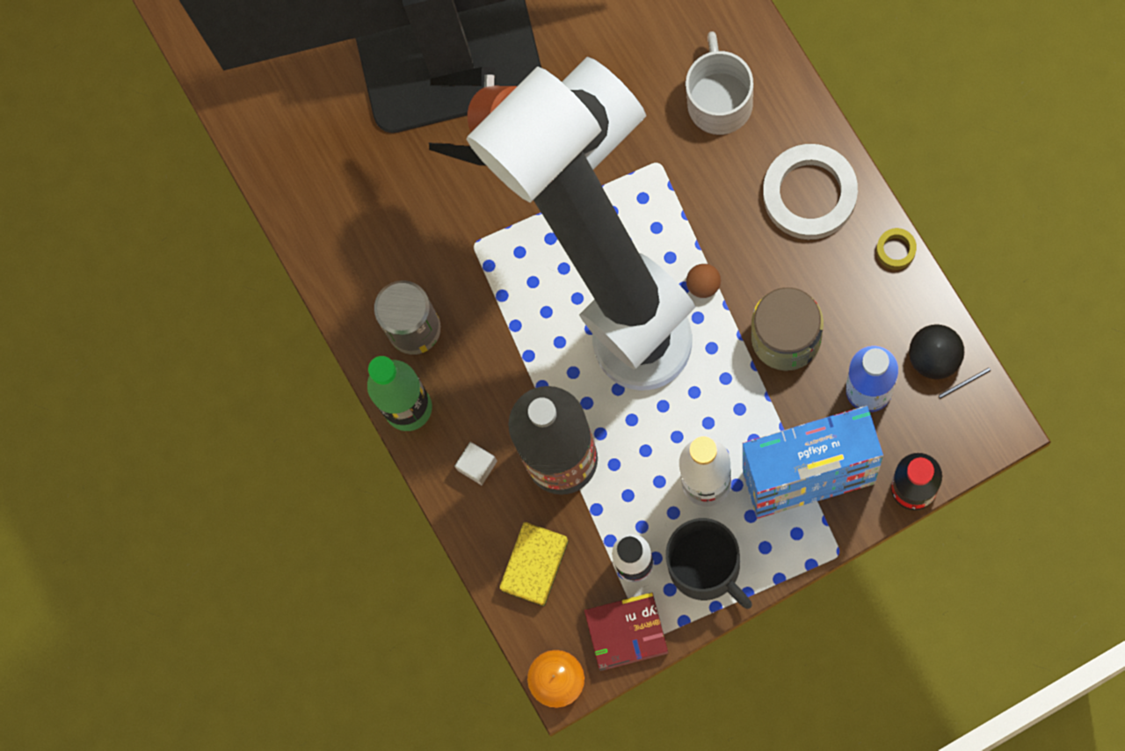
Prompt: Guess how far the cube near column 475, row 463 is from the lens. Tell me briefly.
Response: Roughly 3.09 metres from the viewpoint.

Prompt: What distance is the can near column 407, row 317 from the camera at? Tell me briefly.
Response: Depth: 3.05 metres.

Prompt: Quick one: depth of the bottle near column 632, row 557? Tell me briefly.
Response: About 2.96 metres.

